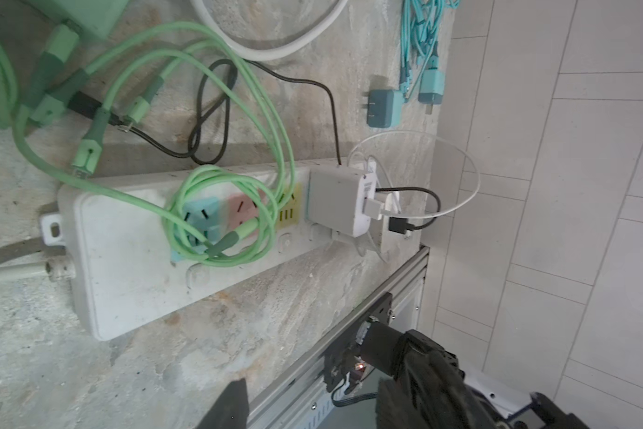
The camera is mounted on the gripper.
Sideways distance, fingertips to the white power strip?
9.7 centimeters to the left
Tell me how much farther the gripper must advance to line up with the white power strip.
Roughly 7.9 centimeters
